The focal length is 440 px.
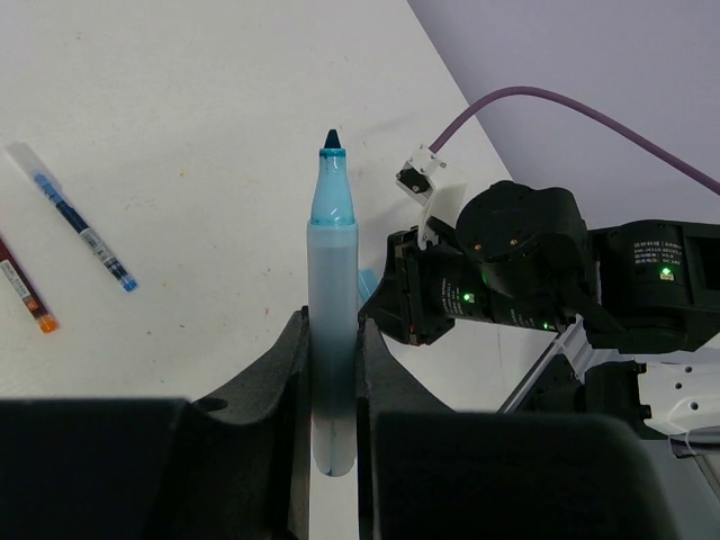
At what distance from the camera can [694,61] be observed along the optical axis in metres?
0.545

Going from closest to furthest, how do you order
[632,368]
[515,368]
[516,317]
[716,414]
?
[516,317]
[716,414]
[632,368]
[515,368]

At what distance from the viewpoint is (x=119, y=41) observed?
16.38 inches

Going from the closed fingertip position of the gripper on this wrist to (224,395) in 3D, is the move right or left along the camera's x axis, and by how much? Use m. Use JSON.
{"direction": "left", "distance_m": 0.019}

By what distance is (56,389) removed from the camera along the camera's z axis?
308 mm

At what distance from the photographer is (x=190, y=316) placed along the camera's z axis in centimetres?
37.5

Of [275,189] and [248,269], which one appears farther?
[275,189]

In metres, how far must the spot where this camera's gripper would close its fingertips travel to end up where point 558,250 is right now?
0.168

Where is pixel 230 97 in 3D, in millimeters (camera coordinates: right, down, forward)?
(-137, -187, 467)

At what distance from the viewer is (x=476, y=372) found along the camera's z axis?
1.782 ft

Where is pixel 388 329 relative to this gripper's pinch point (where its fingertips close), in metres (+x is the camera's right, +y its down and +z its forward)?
(0.035, 0.036, 0.271)

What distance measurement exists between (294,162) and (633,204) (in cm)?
51.7

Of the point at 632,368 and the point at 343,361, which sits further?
the point at 632,368

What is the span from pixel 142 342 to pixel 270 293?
12.0cm

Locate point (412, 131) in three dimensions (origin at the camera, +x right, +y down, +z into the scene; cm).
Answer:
(7.6, -20.0, 61.9)

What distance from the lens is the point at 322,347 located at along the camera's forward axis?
0.124m

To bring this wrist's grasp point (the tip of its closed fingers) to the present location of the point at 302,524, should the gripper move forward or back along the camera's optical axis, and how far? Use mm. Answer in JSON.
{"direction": "back", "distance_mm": 50}

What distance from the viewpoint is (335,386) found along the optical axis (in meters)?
0.126

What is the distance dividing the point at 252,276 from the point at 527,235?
257 mm

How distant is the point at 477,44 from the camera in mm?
710

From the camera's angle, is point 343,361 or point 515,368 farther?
point 515,368

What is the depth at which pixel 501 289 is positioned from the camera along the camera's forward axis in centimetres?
29.0

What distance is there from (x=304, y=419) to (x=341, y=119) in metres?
0.501

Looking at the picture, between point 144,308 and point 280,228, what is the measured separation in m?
0.153

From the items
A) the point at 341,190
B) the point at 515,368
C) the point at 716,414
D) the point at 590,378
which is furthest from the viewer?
the point at 515,368

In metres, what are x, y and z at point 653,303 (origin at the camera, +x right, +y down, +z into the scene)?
(0.175, 0.018, 0.258)

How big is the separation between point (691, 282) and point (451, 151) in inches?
17.47
